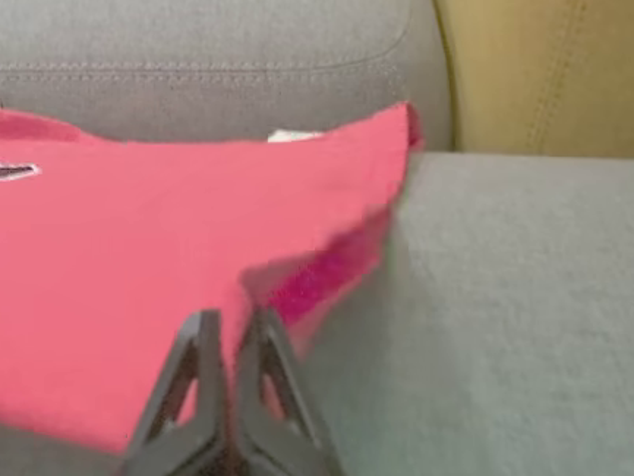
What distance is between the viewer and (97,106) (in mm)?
436

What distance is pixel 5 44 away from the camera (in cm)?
43.9

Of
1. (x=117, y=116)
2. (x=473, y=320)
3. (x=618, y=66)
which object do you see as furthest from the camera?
(x=117, y=116)

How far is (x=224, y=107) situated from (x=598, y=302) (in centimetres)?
26.5

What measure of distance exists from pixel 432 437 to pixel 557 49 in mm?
266

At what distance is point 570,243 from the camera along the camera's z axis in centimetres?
27.0

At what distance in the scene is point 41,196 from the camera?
0.24 m

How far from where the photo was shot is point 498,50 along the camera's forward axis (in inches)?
17.21

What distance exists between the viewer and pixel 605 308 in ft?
0.79

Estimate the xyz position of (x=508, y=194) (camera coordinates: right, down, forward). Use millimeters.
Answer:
(75, -17, 298)

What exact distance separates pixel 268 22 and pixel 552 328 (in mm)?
294

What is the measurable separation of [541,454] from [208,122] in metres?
0.30

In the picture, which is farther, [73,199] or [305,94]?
[305,94]

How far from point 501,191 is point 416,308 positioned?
0.09m

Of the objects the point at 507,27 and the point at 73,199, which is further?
the point at 507,27

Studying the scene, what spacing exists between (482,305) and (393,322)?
0.101 feet

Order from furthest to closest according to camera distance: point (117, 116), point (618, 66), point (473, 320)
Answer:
point (117, 116) → point (618, 66) → point (473, 320)

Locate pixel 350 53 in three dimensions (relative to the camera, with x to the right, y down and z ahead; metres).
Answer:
(0.019, -0.113, 0.457)

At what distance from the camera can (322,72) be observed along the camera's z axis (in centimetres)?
44.9

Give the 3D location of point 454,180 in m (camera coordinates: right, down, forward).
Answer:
(0.055, -0.023, 0.305)

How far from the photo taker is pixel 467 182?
0.31 metres

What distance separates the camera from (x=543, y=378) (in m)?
0.21
